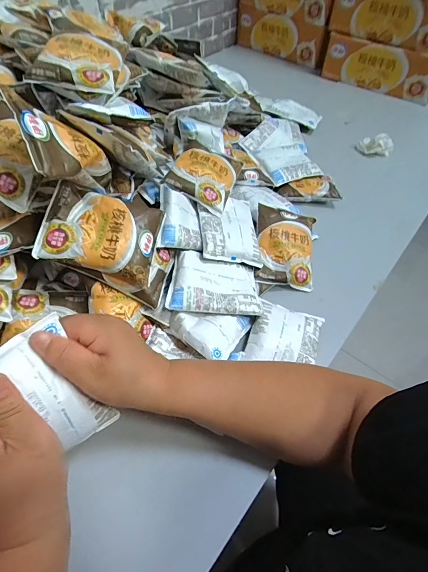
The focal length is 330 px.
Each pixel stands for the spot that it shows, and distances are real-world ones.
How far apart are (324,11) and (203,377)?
1.096m

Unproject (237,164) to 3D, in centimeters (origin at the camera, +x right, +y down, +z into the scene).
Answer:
(3.7, -19.4, 53.7)

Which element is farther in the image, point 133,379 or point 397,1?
point 397,1

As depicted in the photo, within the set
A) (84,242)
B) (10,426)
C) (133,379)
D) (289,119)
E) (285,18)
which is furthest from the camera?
(285,18)

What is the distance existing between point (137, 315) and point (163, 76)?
38.5 cm

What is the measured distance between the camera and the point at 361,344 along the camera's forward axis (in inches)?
71.38

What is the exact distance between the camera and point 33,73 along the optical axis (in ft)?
1.243

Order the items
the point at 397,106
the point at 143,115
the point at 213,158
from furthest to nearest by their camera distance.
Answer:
the point at 397,106, the point at 213,158, the point at 143,115

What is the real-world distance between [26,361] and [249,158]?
1.677 ft

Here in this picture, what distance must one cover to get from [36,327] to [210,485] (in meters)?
0.239

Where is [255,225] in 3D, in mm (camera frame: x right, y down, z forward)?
(64, -94, 522)

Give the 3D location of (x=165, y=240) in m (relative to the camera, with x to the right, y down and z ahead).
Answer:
(-0.063, -0.059, 0.434)

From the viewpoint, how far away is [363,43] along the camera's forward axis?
0.889 meters

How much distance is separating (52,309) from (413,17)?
3.454 ft

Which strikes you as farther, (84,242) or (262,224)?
(262,224)

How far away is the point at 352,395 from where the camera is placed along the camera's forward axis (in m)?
0.331

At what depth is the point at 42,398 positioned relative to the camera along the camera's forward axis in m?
0.276

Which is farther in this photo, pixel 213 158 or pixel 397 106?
pixel 397 106

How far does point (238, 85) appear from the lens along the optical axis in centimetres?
61.8

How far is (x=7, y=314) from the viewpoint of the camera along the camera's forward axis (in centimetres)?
37.5

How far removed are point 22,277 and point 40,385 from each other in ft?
0.653

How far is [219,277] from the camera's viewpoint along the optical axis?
45.6 cm

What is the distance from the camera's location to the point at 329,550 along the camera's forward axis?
0.830 ft
